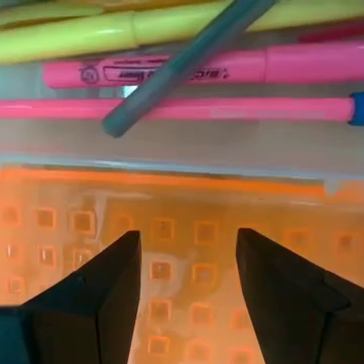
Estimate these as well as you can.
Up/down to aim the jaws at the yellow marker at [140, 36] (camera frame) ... up
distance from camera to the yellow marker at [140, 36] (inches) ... 4
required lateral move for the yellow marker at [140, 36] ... left
